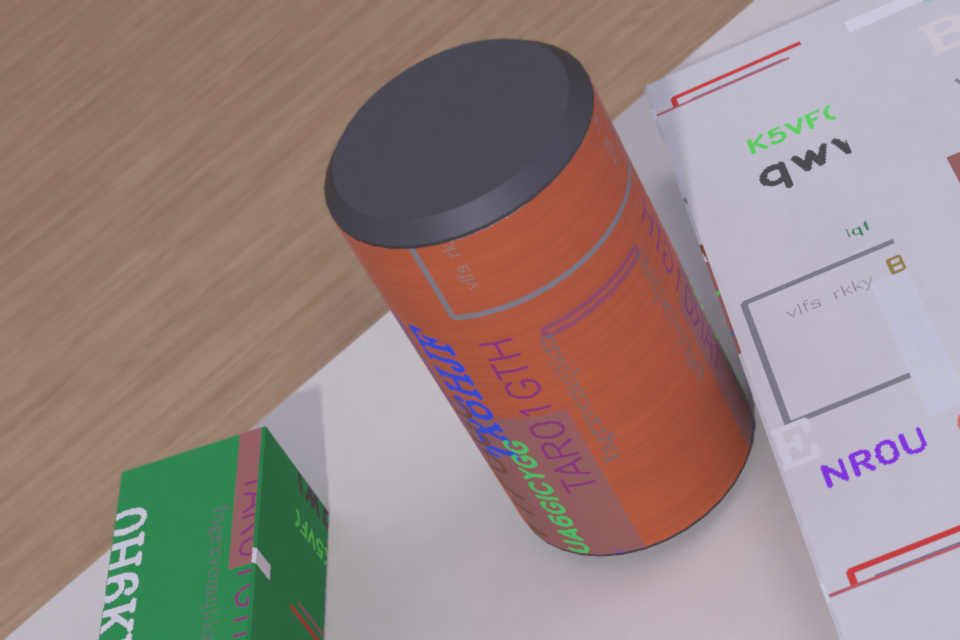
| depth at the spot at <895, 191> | 52.9 centimetres |
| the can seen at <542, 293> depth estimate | 46.4 centimetres |
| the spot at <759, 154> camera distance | 55.9 centimetres |
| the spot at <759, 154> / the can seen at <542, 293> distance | 12.0 centimetres |
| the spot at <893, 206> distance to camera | 52.5 centimetres |
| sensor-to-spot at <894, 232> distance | 51.9 centimetres |
